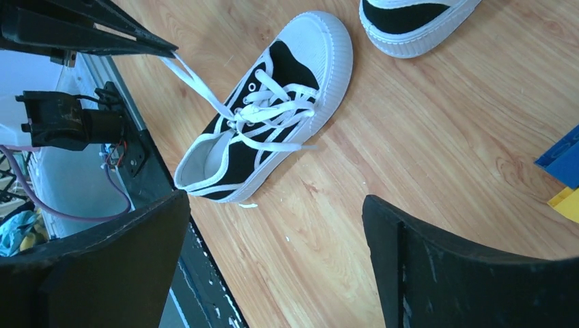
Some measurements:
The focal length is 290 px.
If a scanner moves across this frame right to left, which of the blue block at pixel 558,160 or the shoe at pixel 280,105 gets scanned earlier?
[A] the shoe
[B] the blue block
Answer:
[B] the blue block
Suppose someone pokes the blue block at pixel 558,160 so it slides right in the picture; does it go toward the centre or away from the centre of the frame?
[A] toward the centre
[B] away from the centre
Answer:
[B] away from the centre
If you stood behind the camera looking the way it points, which hand would be on the side of the yellow block at pixel 563,201: left or right?
[A] left
[B] right
Answer:
[B] right
In a copy of this image mirrored top-to-bottom, is the yellow block at pixel 563,201 to the left or right of the shoe at pixel 280,105?
[A] right
[B] left
Answer:
[A] right
